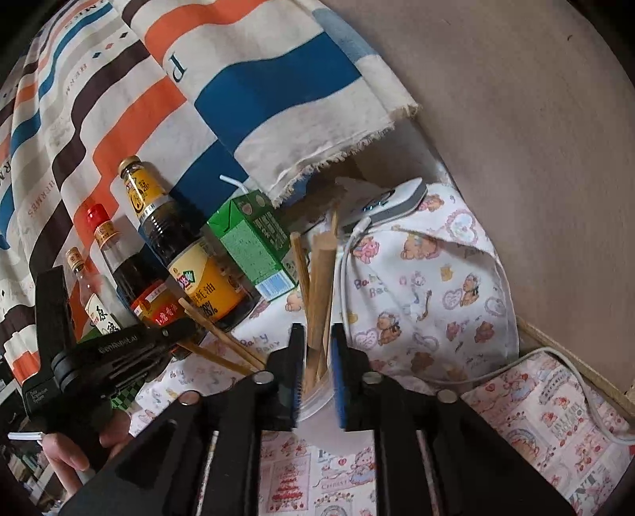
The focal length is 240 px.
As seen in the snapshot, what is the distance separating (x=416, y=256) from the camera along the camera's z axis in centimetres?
21.7

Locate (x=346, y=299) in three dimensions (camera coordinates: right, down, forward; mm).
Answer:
(28, 31, 233)

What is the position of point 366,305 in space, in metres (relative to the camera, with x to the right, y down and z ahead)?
(0.048, 0.038, 0.237)

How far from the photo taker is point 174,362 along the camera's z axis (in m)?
0.285

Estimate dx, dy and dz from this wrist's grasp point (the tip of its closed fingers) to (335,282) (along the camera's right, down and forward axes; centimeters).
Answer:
(1.5, -2.3, 9.9)

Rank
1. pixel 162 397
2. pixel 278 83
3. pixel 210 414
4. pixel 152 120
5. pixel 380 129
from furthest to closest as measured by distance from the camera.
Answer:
pixel 162 397, pixel 152 120, pixel 380 129, pixel 278 83, pixel 210 414

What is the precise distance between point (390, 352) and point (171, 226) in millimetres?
279

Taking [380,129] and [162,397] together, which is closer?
[380,129]

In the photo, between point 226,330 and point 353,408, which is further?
point 226,330

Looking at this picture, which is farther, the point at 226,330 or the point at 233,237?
the point at 226,330

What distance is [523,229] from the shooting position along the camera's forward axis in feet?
0.443

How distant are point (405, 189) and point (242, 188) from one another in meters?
0.175

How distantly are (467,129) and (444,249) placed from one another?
0.123 metres

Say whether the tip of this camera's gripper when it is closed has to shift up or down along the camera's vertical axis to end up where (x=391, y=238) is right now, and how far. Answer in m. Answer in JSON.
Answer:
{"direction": "up", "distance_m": 0.063}

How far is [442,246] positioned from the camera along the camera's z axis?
0.716 ft

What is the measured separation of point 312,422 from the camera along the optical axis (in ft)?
0.526

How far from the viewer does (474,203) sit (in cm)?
18.4

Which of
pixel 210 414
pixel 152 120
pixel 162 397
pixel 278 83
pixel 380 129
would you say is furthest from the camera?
pixel 162 397

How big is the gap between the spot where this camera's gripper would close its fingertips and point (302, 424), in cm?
9.1

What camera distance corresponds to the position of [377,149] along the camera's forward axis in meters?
0.277

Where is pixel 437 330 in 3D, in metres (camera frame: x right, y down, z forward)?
(0.124, 0.065, 0.225)

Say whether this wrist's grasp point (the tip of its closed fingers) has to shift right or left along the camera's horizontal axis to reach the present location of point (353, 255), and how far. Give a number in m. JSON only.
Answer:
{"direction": "right", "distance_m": 0.031}

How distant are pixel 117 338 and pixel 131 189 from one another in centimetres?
18.8

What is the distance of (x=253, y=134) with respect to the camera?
0.154 meters

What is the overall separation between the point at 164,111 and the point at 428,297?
0.385m

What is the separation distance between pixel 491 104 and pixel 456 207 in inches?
4.54

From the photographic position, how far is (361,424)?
0.202ft
